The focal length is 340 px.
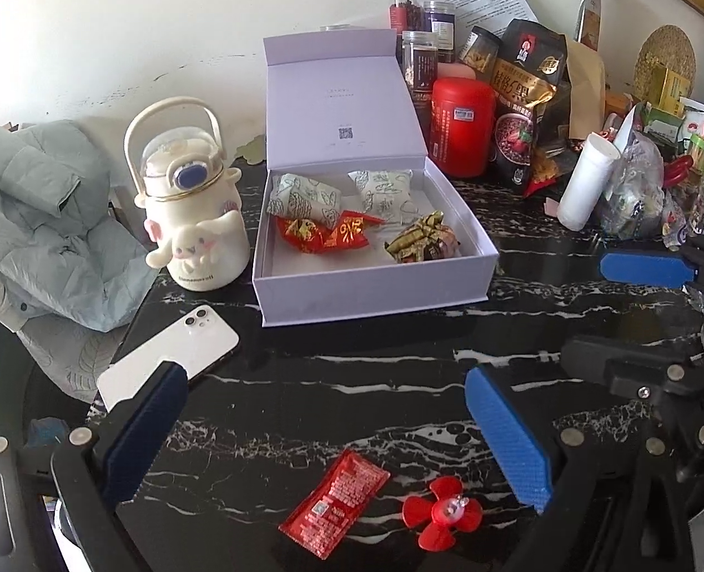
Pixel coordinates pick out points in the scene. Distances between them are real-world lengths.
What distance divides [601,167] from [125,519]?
0.612 meters

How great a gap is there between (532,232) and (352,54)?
16.24 inches

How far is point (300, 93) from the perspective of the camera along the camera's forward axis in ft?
1.531

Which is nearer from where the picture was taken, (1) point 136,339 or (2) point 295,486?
(2) point 295,486

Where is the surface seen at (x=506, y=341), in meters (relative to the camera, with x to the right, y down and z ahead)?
(0.146, 0.054, 0.296)

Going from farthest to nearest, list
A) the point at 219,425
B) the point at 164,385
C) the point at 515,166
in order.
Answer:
1. the point at 515,166
2. the point at 219,425
3. the point at 164,385

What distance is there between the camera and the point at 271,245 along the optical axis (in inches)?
14.85

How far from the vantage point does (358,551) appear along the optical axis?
0.580ft

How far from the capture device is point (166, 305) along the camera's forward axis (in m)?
0.337

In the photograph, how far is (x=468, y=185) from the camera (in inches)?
19.98

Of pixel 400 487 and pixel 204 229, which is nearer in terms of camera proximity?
pixel 400 487

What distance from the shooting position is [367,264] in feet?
1.224

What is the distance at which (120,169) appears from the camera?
74.6 cm

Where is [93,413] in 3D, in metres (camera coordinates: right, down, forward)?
(-0.239, 0.126, 0.236)

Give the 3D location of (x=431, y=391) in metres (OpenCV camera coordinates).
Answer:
(0.066, 0.087, 0.266)

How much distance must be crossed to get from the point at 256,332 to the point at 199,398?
0.084 metres

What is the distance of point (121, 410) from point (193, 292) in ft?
0.990

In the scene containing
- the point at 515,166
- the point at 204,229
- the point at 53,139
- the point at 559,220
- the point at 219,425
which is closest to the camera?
the point at 219,425

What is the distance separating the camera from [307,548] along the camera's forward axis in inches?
6.87

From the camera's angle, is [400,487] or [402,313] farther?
[402,313]

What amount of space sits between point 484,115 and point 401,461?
0.473 metres

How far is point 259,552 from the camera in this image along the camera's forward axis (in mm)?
173

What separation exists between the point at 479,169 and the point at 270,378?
1.494 feet
